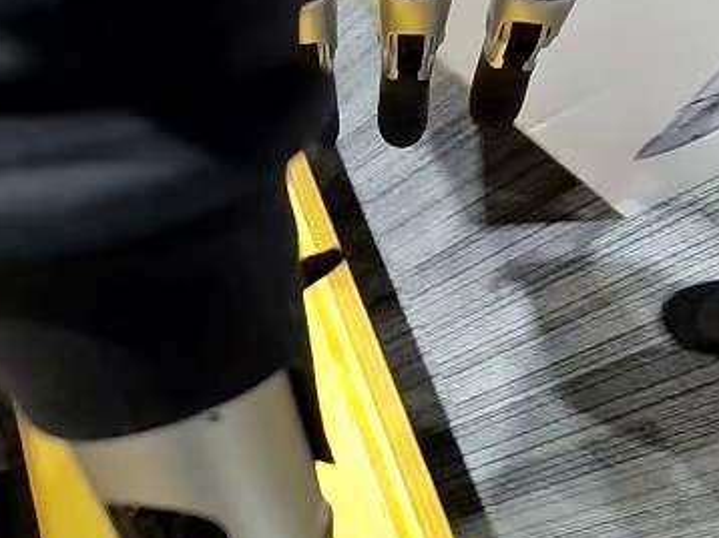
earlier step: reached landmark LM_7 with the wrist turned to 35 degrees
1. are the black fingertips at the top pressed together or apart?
they're apart, with gaps between them.
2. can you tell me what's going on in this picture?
it's a close-up of robot fingers with black tips and a big blurry black and silver part, over a bright yellow object and a streaky grey floor with a white panel at the top right.
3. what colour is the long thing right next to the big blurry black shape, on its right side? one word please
yellow
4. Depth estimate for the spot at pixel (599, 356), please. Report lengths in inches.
22.3 inches
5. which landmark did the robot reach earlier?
landmark LM_7
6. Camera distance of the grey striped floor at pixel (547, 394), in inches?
23.4 inches
